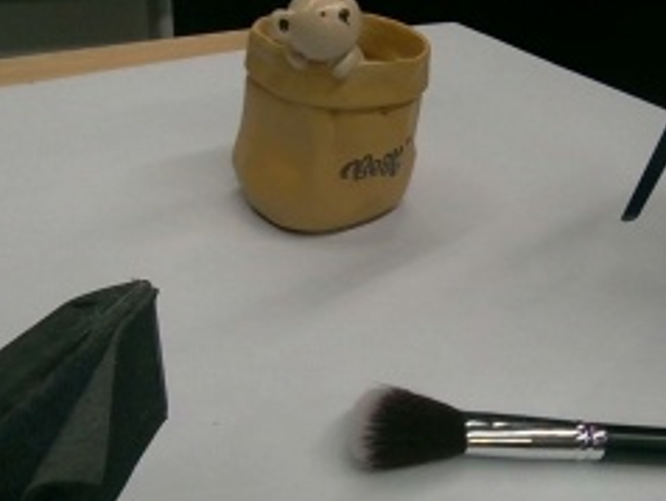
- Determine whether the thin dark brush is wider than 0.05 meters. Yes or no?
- no
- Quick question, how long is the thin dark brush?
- about 0.033 meters
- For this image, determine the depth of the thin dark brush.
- about 0.180 meters
